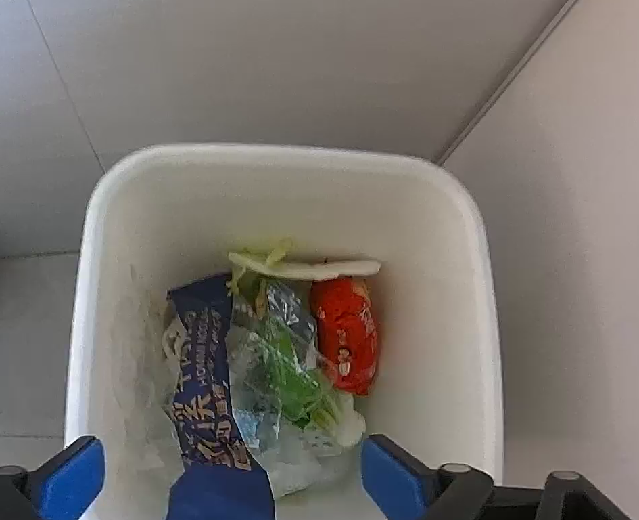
The depth of the spot at pixel (262, 406) is 0.36 m.
Seen from the camera, the spot at pixel (474, 304) lies at a depth of 0.26 m.
The picture puts the spot at pixel (273, 179) at a depth of 0.28 m.
